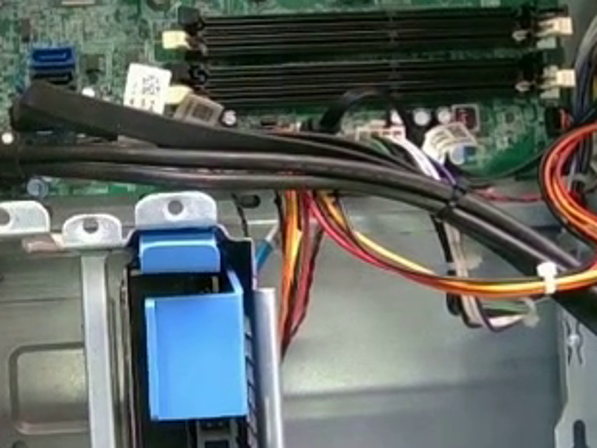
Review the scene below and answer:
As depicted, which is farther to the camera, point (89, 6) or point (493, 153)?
point (493, 153)

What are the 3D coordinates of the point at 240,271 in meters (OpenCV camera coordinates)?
(-0.013, 0.011, 0.174)

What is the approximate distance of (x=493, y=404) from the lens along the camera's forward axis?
340 mm

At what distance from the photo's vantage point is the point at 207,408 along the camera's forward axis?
15.9 cm

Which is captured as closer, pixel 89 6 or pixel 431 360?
pixel 89 6

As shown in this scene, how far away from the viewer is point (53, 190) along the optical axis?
29.0 centimetres

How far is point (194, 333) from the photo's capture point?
0.521 feet

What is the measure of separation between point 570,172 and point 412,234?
6.6cm

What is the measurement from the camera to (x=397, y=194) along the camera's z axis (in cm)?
25.5

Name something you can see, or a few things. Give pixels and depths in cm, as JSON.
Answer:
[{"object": "disk", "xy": [196, 404], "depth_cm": 15.8}]

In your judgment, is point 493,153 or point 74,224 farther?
point 493,153

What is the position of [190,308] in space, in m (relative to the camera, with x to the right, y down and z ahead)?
(-0.023, 0.018, 0.159)

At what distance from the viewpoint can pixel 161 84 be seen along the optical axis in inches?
9.04

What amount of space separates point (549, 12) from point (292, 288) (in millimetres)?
161

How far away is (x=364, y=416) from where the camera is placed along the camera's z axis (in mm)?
328

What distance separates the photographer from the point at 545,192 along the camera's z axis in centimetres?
29.1

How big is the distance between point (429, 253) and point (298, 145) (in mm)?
114

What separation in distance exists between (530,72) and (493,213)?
9.0cm
